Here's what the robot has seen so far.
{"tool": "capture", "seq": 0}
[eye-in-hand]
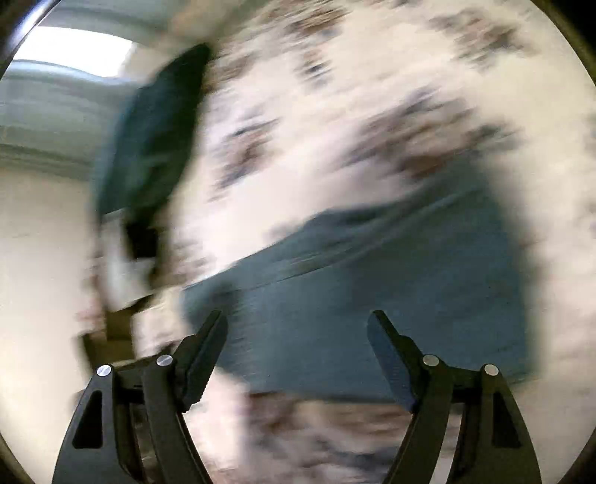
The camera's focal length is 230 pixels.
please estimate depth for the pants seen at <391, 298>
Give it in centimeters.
About 18.1 cm.
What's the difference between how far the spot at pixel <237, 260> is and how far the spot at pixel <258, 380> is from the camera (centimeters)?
About 5.0 cm.
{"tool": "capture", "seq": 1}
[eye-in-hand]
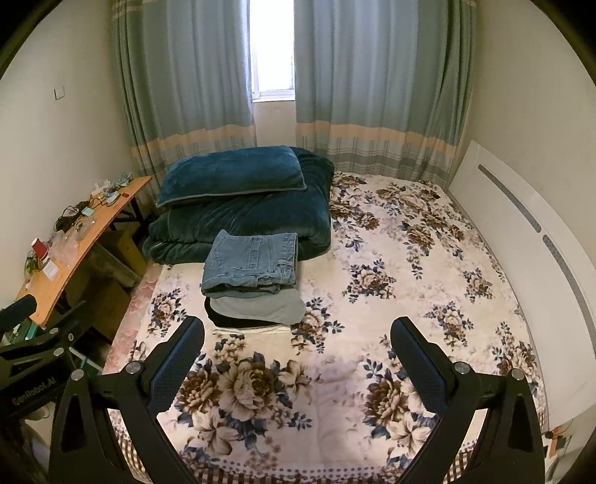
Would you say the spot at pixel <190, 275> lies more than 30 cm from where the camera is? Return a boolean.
True
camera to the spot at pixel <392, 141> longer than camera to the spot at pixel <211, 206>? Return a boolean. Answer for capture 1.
True
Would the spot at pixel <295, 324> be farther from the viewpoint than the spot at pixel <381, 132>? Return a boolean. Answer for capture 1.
False
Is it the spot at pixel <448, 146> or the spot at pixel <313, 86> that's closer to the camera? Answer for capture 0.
The spot at pixel <448, 146>.
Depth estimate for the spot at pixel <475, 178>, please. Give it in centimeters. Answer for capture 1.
About 130.2 cm.
